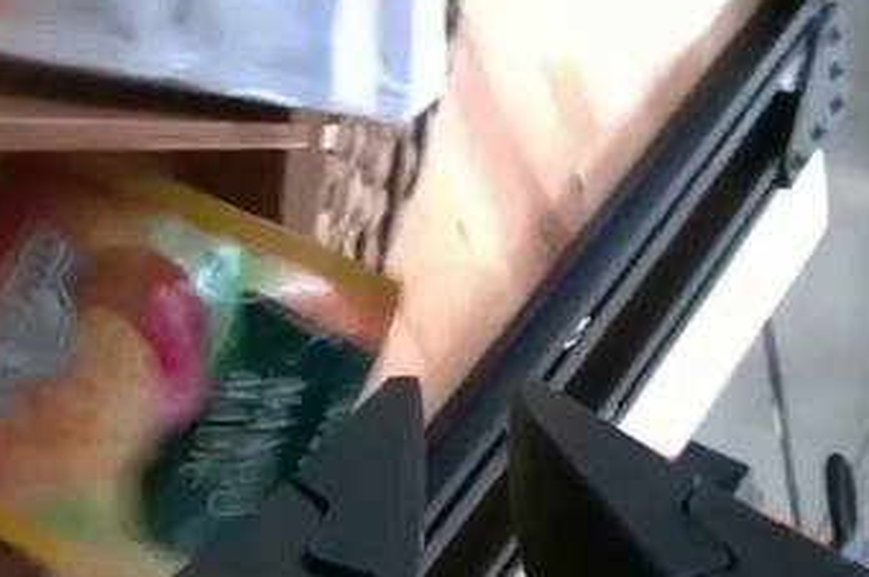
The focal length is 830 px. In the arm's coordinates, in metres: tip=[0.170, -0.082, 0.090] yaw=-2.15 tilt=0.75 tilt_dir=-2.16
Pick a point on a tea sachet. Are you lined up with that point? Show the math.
Tea sachet: at (118, 407)
Going straight down, the gripper lands at: (297, 315)
Gap right in the picture ≈ -0.027 m
Gap up in the picture ≈ -0.012 m
Picture right, in the arm's axes = (cos(yaw), sin(yaw)) = (cos(-2.15), sin(-2.15)) = (-0.547, -0.837)
Picture up, in the arm's axes = (-sin(yaw), cos(yaw)) = (0.837, -0.547)
Move = gap right · picture right + gap up · picture up = -0.027 · (-0.547, -0.837) + (-0.012) · (0.837, -0.547) = (0.005, 0.029) m
Goal = tip + move = (0.170, -0.082) + (0.005, 0.029) = (0.175, -0.053) m
Length of the move = √(0.005² + 0.029²) = 0.029 m
Lined up (within 0.02 m)? 0.029 ≥ 0.02, so no
